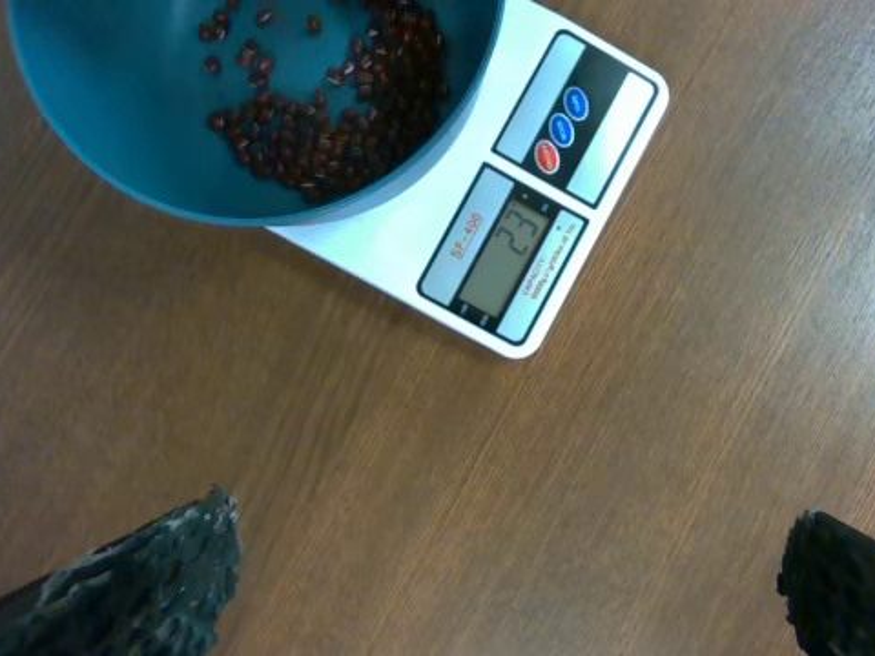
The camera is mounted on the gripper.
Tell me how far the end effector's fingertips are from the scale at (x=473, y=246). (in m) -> 0.192 m away.
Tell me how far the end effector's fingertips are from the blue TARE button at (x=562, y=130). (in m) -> 0.222 m away.
